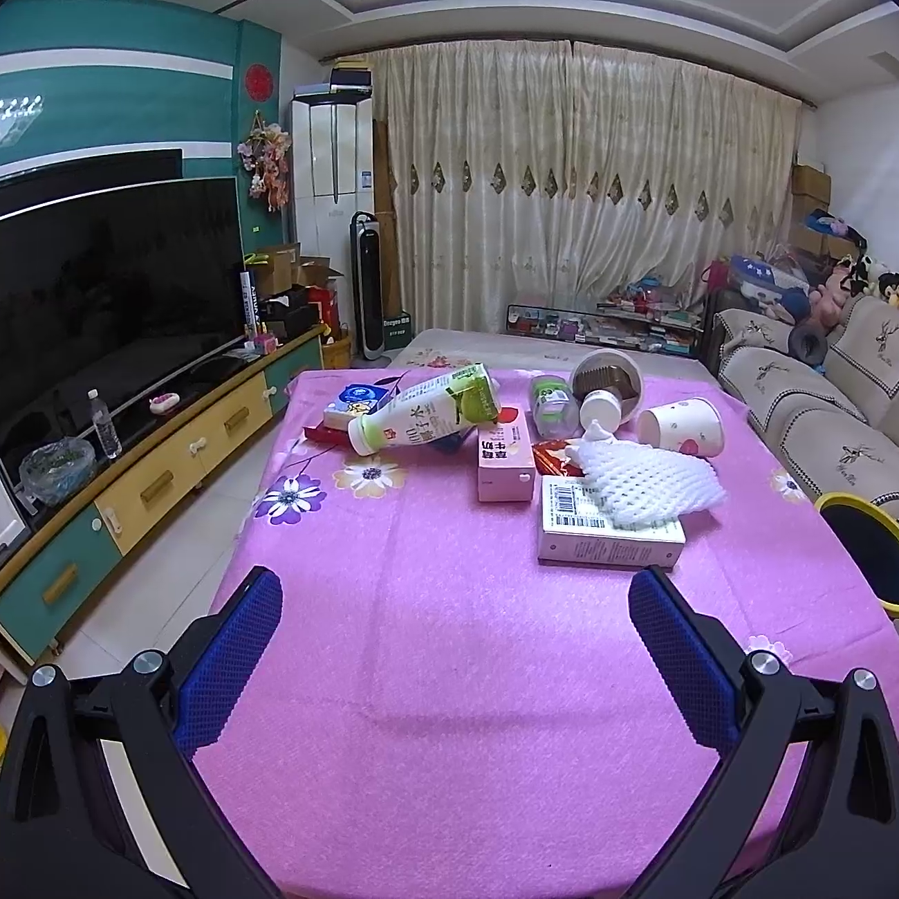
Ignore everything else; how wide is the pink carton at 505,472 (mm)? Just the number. 48
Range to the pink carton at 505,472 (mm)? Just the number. 359
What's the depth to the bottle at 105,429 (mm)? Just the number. 1022
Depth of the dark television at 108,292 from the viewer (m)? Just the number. 1.088
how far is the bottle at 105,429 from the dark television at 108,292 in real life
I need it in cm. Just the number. 53.4
